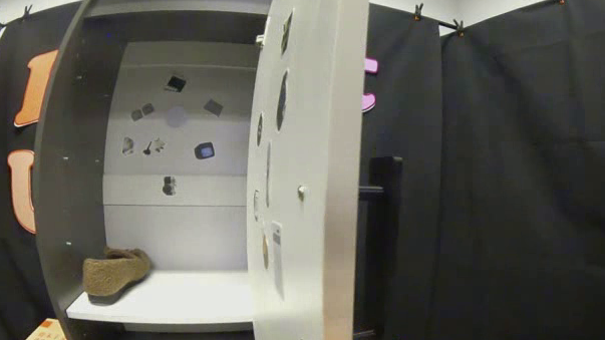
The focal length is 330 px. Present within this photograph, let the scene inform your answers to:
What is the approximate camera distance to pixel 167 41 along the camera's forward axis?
27.16 inches

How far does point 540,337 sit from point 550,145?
2.123 feet

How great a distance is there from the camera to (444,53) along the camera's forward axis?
1.06m

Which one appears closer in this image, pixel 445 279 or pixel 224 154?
pixel 224 154

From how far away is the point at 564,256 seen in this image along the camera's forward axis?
0.64m

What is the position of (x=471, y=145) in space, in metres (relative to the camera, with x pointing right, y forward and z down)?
(0.533, 0.957, -0.102)

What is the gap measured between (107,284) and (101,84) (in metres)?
0.46

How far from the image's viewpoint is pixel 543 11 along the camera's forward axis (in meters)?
0.72

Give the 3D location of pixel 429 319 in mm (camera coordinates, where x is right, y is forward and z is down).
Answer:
(452, 1020, 626)

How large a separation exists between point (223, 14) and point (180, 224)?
492 millimetres

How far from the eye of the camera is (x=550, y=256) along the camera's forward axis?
67.8cm

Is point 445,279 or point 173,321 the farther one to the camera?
point 445,279

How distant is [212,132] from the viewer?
723mm

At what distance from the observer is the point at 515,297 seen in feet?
2.47

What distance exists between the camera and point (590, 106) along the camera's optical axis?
23.55 inches

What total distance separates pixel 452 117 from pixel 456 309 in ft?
2.50

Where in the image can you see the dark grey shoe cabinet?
[69,177]
